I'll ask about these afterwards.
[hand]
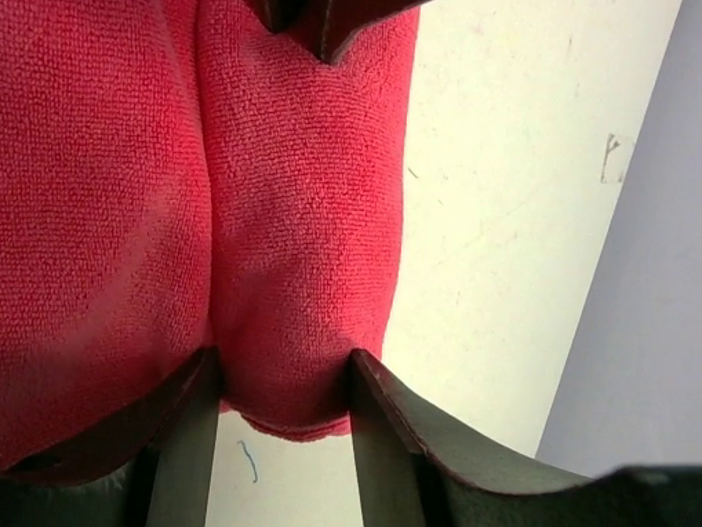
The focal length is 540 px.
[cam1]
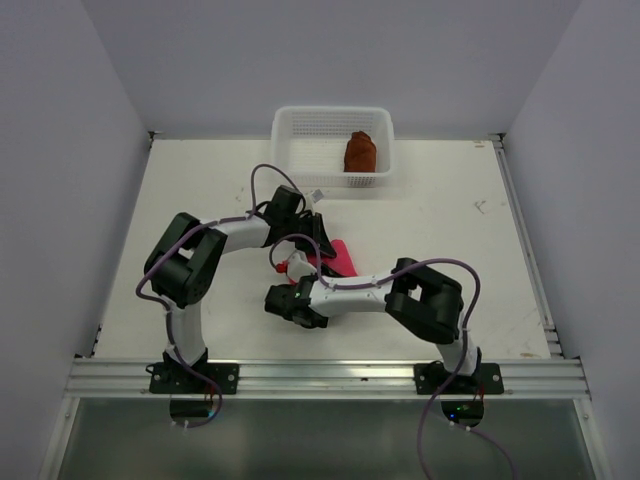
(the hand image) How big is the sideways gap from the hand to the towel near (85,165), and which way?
1.6 inches to the left.
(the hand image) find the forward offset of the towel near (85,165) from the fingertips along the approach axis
Around 0.3 inches.
